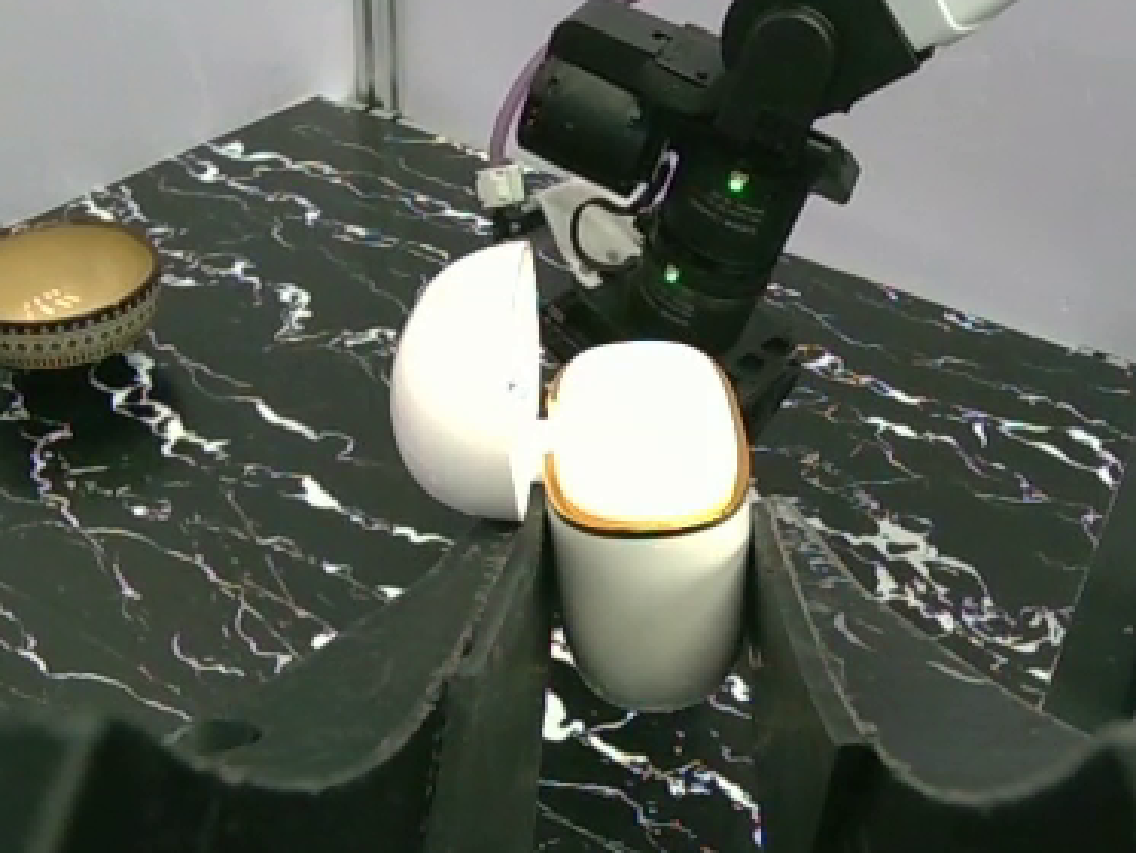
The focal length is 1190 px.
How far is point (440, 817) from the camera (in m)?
0.067
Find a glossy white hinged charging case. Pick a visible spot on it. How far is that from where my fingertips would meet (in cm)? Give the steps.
Where the fingertips would meet: pixel (646, 522), depth ≈ 14.9 cm
Glossy white hinged charging case: pixel (635, 449), depth ≈ 12.9 cm
Forward = object depth − fingertip depth = 12.9 − 14.9 = -2.0 cm
Right of the fingertips ≈ -0.1 cm
Down from the fingertips ≈ -1.0 cm
Straight-line distance = √(forward² + right² + down²) = √((-2.0)² + (-0.1)² + (-1.0)²) = 2.2 cm
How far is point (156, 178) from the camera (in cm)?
86.1
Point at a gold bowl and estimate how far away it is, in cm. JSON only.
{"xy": [44, 297], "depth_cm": 66.3}
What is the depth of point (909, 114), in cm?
83.9
